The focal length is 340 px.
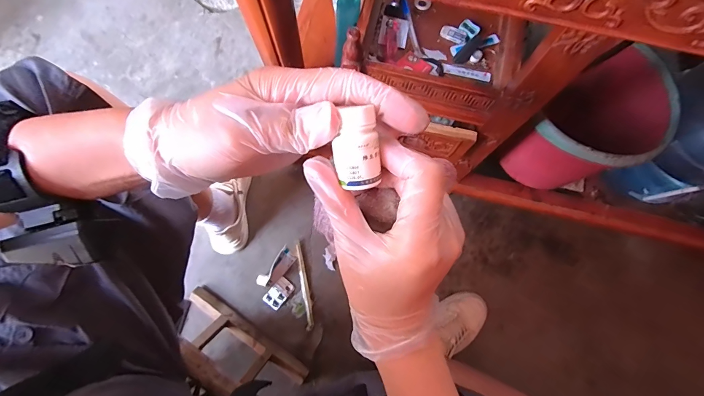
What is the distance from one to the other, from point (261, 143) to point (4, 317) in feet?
1.200

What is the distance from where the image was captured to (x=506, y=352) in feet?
2.645

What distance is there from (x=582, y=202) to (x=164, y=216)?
34.40 inches

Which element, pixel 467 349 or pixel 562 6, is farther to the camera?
pixel 467 349

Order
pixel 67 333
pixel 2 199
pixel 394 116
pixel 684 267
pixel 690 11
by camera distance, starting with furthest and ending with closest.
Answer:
pixel 684 267 > pixel 67 333 > pixel 690 11 > pixel 2 199 > pixel 394 116

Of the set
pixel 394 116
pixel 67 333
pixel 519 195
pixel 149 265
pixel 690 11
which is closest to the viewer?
pixel 394 116

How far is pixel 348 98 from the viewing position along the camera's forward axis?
190 mm

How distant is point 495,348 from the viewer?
81.2 cm

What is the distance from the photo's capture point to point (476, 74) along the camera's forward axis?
531mm

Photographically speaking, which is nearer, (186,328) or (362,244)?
(362,244)

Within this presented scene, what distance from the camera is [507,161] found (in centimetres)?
73.7

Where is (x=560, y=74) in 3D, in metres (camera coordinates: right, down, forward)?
(0.240, -0.142, 0.388)

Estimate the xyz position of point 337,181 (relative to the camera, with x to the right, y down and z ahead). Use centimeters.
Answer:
(-0.8, -0.9, 19.6)

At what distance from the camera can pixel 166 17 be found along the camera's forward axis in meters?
1.038

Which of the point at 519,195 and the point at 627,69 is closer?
the point at 627,69

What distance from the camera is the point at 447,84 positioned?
0.478 m

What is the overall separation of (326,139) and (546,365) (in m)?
0.878

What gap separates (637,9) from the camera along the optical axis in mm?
239

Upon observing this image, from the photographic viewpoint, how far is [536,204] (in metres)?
0.785

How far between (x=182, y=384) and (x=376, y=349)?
12.97 inches

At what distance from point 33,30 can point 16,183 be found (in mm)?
1198

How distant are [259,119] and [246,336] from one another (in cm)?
71.4

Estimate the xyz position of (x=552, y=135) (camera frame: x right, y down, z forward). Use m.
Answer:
(0.333, -0.105, 0.561)
